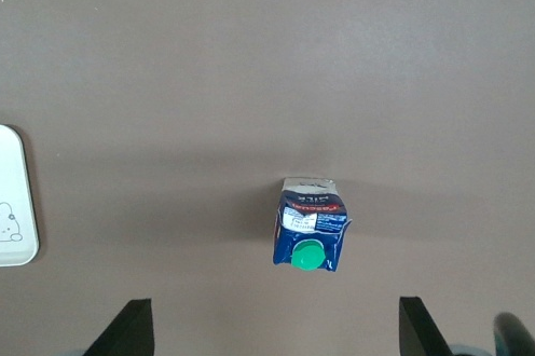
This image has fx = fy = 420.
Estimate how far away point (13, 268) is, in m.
0.66
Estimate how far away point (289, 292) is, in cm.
65.2
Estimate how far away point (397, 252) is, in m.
0.64
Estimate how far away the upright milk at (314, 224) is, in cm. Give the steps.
Real size ≈ 7.3 cm
Endpoints: (276, 217), (345, 230)
Size in pixels = sqrt((345 - 276)^2 + (230 - 217)^2) = 70 px
Depth = focal length * real size / size in pixels = 420 * 7.3 / 70 = 43.8 cm
